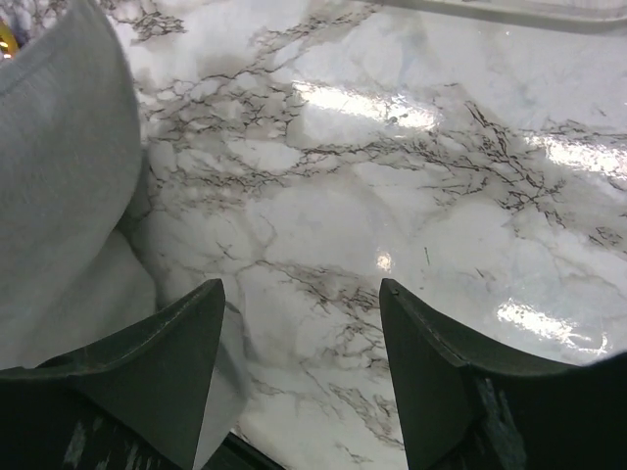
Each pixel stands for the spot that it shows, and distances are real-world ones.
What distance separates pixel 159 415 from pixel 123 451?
0.01 m

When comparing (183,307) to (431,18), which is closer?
(183,307)

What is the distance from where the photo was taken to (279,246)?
1.097 ft

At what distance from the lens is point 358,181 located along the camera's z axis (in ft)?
0.96

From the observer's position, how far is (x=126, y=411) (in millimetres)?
74

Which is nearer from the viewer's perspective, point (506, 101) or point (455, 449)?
point (455, 449)

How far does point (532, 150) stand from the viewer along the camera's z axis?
0.773 ft

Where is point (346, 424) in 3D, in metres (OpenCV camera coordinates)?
(0.026, 0.164, 0.335)

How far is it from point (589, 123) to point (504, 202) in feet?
0.21

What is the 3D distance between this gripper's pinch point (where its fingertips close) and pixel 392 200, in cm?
15.4

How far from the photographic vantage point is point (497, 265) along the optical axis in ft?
0.84

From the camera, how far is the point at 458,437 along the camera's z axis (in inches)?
2.77

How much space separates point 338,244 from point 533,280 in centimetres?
13.9

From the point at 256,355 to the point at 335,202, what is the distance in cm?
17.2

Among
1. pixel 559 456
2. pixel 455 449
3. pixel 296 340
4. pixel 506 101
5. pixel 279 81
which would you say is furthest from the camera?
pixel 296 340

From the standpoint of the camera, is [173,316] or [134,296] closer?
[173,316]

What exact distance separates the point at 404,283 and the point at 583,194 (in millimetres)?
127

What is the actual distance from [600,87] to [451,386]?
0.744 feet

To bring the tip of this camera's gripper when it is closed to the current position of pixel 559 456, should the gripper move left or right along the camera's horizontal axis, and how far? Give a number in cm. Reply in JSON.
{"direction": "right", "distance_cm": 3.6}

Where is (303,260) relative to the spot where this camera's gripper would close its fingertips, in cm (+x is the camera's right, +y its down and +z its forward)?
(-0.5, 0.1, 17.7)

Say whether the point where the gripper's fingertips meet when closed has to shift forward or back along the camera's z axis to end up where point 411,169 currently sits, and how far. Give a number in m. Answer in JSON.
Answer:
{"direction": "forward", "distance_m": 0.123}

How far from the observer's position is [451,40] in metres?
0.25

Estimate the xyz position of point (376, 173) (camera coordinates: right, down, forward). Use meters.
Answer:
(0.045, -0.047, 0.284)

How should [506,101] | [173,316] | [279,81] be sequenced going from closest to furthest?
1. [173,316]
2. [506,101]
3. [279,81]

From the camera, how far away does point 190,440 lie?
0.363 feet

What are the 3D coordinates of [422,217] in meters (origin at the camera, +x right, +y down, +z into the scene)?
(0.076, -0.014, 0.274)

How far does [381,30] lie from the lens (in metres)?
0.27
